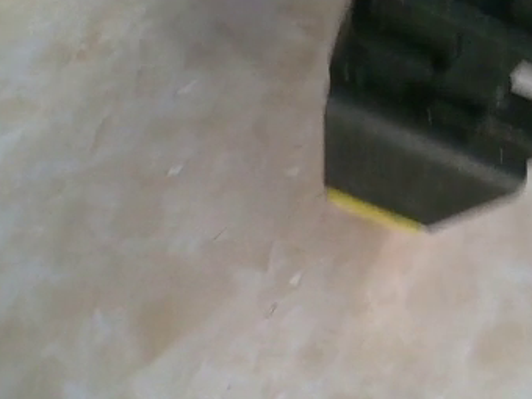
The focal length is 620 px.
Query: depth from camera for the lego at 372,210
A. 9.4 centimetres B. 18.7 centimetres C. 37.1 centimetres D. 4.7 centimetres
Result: B
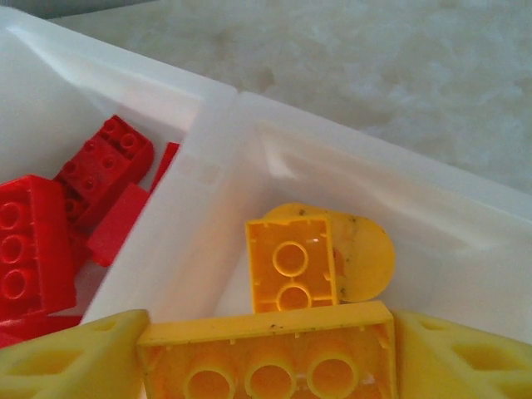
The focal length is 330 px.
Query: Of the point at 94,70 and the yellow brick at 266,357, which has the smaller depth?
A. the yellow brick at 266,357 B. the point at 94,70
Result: A
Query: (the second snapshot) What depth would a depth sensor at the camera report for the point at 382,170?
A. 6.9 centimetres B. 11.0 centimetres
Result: B
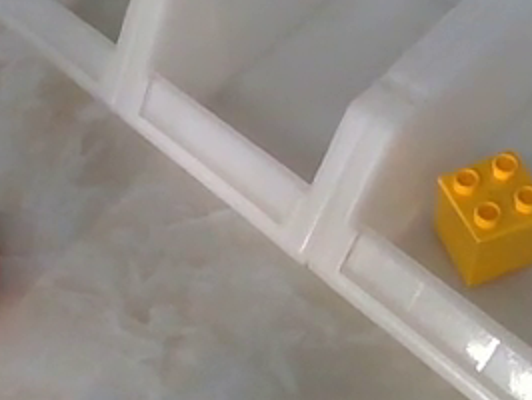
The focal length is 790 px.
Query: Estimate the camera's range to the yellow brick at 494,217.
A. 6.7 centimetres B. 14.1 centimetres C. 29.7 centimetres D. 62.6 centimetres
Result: C
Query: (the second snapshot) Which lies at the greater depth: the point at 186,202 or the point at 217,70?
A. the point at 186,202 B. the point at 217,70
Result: B
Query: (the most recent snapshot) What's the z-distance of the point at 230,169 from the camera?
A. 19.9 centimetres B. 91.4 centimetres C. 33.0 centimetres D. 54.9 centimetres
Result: C
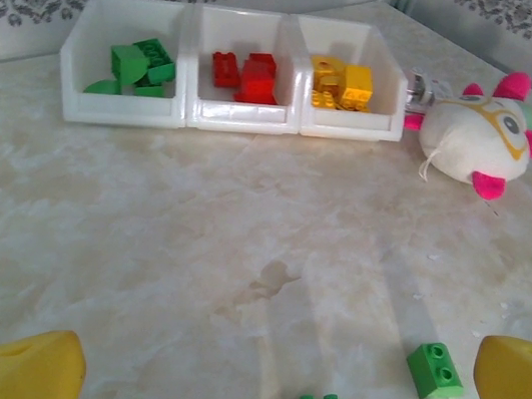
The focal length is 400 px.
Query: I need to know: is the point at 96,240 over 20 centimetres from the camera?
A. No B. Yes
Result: B
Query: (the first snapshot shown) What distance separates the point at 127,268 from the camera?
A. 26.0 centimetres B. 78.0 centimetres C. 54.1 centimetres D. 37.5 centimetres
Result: A
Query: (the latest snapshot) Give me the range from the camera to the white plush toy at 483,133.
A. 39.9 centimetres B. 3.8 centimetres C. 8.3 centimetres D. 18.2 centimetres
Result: A
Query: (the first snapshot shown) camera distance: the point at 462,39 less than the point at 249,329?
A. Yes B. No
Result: A
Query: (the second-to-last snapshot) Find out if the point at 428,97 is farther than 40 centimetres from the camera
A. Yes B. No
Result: B
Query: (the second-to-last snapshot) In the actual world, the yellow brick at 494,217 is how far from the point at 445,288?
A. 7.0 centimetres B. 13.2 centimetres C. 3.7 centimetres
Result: C
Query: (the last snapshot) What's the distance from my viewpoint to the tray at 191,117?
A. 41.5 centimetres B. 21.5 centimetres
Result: A
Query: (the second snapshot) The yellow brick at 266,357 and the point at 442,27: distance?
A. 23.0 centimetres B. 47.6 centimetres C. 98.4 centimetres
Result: A
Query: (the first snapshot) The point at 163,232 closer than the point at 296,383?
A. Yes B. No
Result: B
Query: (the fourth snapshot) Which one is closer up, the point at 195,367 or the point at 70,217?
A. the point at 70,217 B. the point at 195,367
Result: B
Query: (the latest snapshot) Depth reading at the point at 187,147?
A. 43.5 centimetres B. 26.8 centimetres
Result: A
